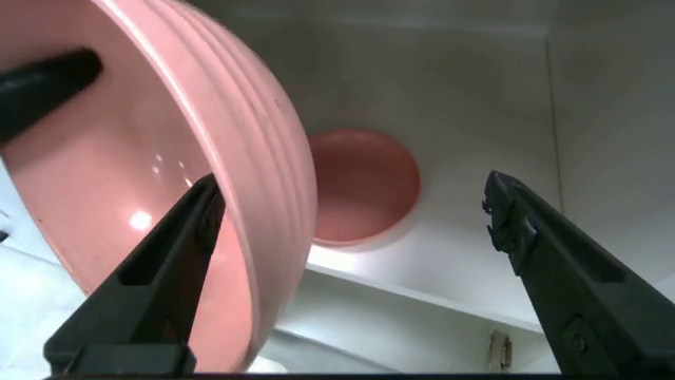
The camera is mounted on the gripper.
What's nearer the camera in this picture, the small pink dish at column 363, row 185 or the surface at column 357, row 21? Answer in a sentence.
Answer: Between the small pink dish at column 363, row 185 and the surface at column 357, row 21, the one that comes first in depth is the small pink dish at column 363, row 185.
What distance separates the surface at column 415, row 98 from the camera? Answer in a sentence.
Answer: In this image, the depth of the surface at column 415, row 98 is roughly 48 cm.
How much distance separates the camera from the surface at column 81, row 235? Answer in a sentence.
Answer: The camera sees the surface at column 81, row 235 at a depth of 18 cm.
Depth reading at the surface at column 440, row 145? Answer in a sentence.
Answer: Seen from the camera, the surface at column 440, row 145 lies at a depth of 42 cm.
Distance from the small pink dish at column 363, row 185 to the surface at column 357, row 21? Answer in a sentence.
Answer: The actual distance between the surface at column 357, row 21 and the small pink dish at column 363, row 185 is close to 39 cm.
Depth of the surface at column 508, row 39 from the viewer? Answer in a sentence.
Answer: From where the picture was taken, the surface at column 508, row 39 is about 55 cm away.
How far does the camera sit from the surface at column 542, row 250? Answer in a sentence.
Answer: Seen from the camera, the surface at column 542, row 250 lies at a depth of 9 cm.
The surface at column 329, row 106 — depth? Answer in a sentence.
Answer: The surface at column 329, row 106 has a depth from the camera of 48 cm.
